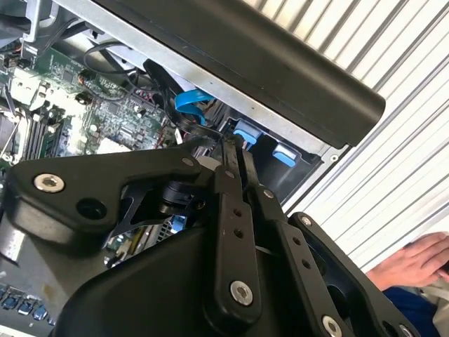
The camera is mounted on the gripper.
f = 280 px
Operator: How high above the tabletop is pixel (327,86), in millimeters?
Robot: 155 millimeters
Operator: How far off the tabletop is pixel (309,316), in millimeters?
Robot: 277 millimeters
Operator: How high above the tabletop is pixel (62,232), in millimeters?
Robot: 272 millimeters
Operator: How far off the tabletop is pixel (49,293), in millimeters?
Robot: 280 millimeters
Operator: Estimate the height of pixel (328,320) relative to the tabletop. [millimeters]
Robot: 277 millimeters
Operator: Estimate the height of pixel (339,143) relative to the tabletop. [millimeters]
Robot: 159 millimeters
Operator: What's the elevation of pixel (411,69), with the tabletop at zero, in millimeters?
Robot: 0 millimeters
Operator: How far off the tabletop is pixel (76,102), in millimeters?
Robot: 0 millimeters
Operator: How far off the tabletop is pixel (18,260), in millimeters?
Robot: 275 millimeters
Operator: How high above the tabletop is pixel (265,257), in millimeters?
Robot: 253 millimeters
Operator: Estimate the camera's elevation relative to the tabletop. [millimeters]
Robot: 314 millimeters
